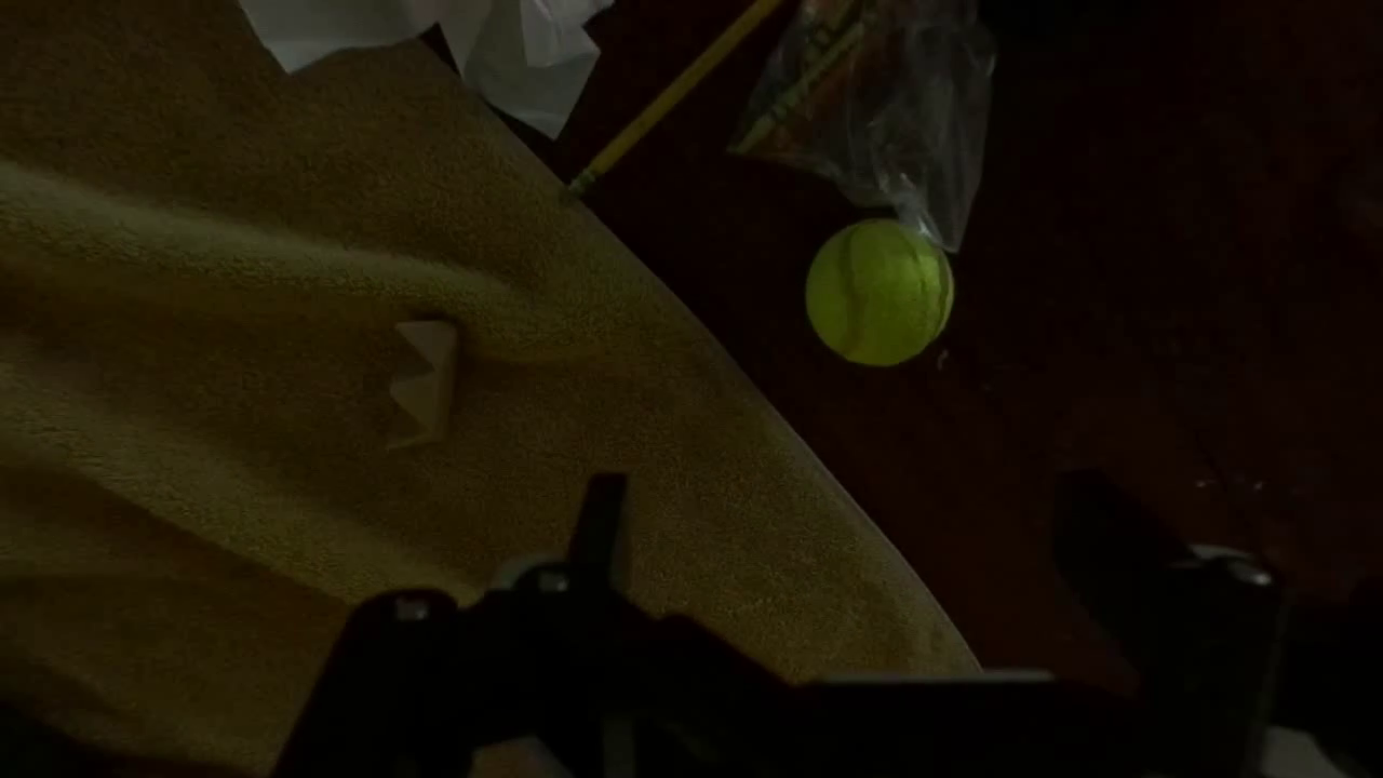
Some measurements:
Camera distance of the yellow-green tennis ball (cm)?
Measured from the camera, the yellow-green tennis ball is 32.2 cm away.

Please work out how wide the yellow-green tennis ball is. Use cm.
The yellow-green tennis ball is approximately 6.2 cm in width.

Find the distance between the thin stick and the camera. Use cm.
From where the picture was taken, the thin stick is about 33.1 cm away.

